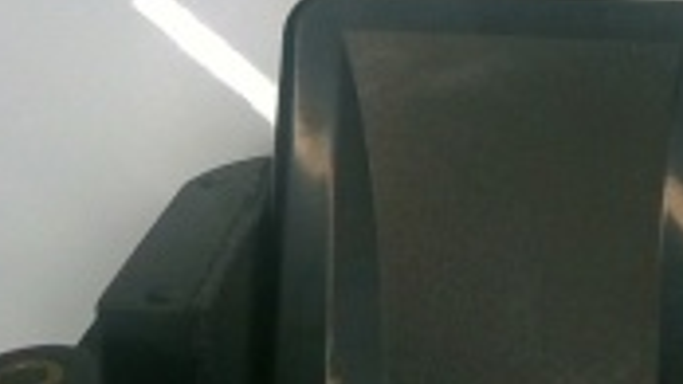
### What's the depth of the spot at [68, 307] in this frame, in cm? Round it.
13 centimeters

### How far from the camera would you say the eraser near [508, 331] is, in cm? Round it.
9 centimeters

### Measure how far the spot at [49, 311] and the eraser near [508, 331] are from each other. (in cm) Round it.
8 centimeters

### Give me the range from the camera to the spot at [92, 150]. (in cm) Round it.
14 centimeters

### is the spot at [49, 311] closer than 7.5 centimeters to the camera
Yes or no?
no

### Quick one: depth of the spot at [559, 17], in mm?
99 millimeters

